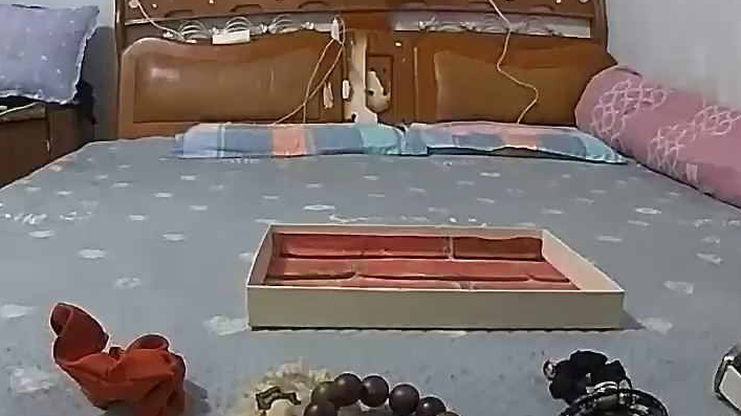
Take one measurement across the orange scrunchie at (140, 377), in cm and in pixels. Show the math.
True span: about 8.5 cm
Edge pixels: (54, 345), (183, 391)
Span in the image = sqrt((183 - 54)^2 + (391 - 345)^2) = 137 px
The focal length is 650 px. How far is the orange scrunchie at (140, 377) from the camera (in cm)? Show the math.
Distance = focal length * true span / span in the image = 650 * 8.5 / 137 = 40.3 cm
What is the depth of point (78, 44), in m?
2.020
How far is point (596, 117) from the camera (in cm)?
185.3
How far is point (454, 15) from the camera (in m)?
2.147
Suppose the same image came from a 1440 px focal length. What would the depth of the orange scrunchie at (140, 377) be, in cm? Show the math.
Distance = focal length * true span / span in the image = 1440 * 8.5 / 137 = 89.3 cm
